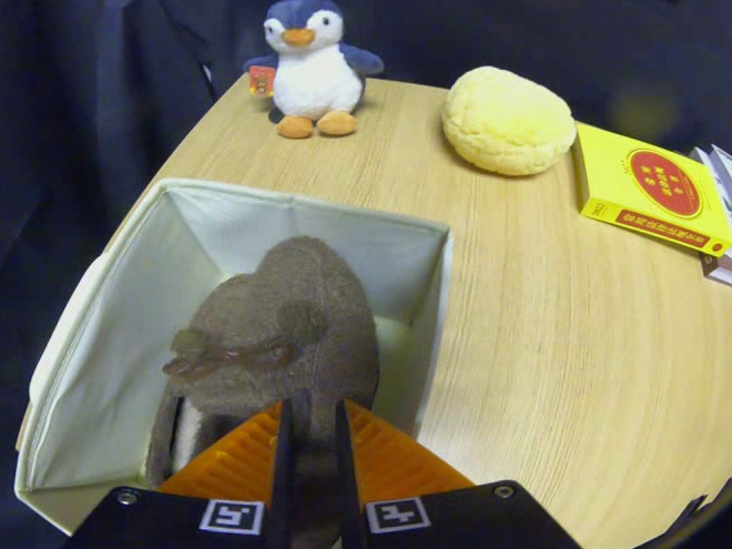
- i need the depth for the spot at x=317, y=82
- 41.8 cm
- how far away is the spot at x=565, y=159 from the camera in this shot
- 47.2 cm
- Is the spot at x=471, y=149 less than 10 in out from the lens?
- No
